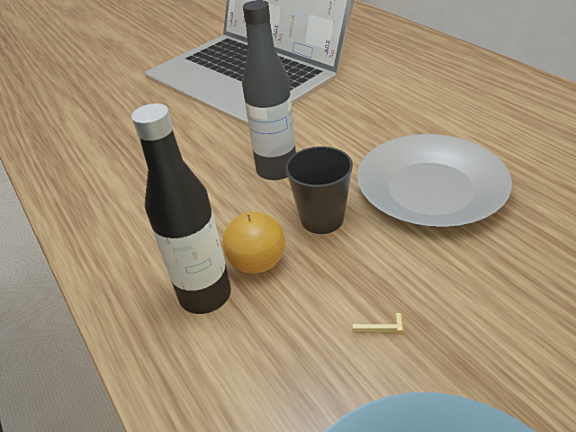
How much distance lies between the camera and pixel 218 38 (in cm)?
107.7

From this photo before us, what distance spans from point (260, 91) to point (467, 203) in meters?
0.292

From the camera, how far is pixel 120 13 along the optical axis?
1276 mm

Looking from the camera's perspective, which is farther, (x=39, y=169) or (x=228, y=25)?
(x=228, y=25)

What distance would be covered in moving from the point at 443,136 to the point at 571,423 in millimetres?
406

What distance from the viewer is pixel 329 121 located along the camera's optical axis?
823 mm

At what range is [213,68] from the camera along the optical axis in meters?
0.970

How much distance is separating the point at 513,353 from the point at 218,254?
11.87 inches

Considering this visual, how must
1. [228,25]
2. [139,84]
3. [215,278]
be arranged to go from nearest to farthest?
[215,278], [139,84], [228,25]

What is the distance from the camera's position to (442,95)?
0.850m

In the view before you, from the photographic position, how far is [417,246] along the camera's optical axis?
0.604 m

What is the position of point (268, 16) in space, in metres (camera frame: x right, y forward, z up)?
(-0.022, 0.593, 0.229)

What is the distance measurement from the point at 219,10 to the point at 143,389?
0.984m

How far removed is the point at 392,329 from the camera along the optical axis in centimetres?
51.4

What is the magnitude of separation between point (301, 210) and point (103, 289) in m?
0.247

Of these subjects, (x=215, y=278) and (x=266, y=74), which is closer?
(x=215, y=278)

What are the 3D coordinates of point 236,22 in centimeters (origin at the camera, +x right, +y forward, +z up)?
(-10.6, 105.4, 39.6)

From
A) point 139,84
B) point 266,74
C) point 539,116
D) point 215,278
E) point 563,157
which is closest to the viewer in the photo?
point 215,278

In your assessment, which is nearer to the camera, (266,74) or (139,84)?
(266,74)

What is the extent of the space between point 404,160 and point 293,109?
232 mm

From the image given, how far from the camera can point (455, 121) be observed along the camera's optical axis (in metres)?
0.791

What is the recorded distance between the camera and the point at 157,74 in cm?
97.6

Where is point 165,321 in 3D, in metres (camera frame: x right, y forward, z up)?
(-0.132, 0.555, -0.114)
